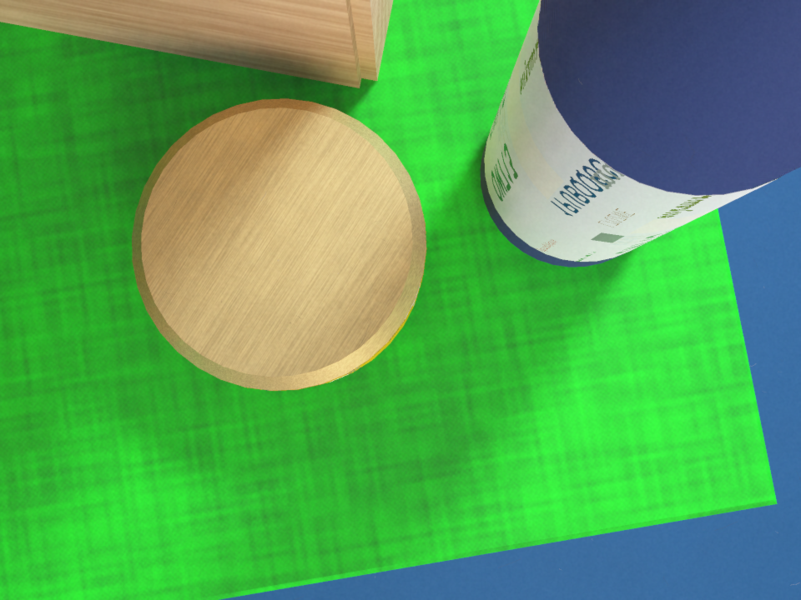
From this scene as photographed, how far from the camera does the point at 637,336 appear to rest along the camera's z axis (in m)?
0.262

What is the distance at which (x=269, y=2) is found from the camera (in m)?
0.214

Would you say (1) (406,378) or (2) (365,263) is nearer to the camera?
(2) (365,263)

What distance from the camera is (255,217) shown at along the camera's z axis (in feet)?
0.756

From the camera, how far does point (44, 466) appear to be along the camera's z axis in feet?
0.852

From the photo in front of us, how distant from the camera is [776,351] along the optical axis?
0.989m

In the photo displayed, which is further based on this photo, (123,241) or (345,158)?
(123,241)

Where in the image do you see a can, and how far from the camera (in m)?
(279, 245), 0.230 m

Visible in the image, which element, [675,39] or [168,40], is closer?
[675,39]

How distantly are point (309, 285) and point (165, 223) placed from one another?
45 millimetres

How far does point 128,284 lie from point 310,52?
9.5 cm

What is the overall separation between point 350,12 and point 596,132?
99mm

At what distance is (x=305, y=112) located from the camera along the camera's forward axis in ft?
0.763

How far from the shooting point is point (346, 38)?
22.9 cm

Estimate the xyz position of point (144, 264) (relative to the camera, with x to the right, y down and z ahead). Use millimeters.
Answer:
(-72, -10, 229)

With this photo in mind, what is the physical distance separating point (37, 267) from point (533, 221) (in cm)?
16.1

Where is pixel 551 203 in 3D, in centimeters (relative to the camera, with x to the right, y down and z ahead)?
(3.6, -2.3, 19.6)

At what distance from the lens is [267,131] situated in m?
0.232
